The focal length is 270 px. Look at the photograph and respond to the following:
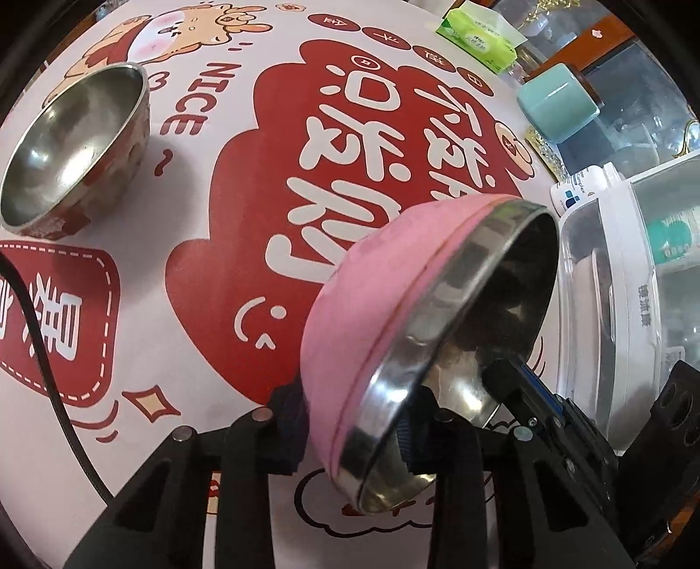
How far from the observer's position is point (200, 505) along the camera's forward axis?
0.158ft

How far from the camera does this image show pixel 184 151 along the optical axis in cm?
12.4

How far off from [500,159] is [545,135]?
0.668ft

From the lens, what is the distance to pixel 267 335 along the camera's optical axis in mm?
127

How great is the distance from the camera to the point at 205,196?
0.13m

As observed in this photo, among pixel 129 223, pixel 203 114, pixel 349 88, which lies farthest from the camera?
pixel 349 88

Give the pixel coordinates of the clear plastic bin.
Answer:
(621,280)

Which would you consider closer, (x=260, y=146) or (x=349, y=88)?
(x=260, y=146)

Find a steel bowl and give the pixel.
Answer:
[74,145]

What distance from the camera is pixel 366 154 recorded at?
0.532 ft

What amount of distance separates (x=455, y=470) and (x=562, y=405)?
119mm

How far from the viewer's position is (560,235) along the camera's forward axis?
0.21 meters

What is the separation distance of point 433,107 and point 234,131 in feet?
0.59

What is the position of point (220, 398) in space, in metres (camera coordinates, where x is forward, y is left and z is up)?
(0.114, 0.062, -0.050)

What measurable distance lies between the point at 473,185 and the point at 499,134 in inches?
4.75

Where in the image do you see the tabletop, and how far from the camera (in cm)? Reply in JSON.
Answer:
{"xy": [228, 244], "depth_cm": 12.7}

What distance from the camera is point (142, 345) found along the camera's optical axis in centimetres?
10.5

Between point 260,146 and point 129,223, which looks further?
point 260,146

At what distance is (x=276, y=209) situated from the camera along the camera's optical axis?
13.8 centimetres

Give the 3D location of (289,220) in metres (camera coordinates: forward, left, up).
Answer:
(0.139, 0.032, 0.041)
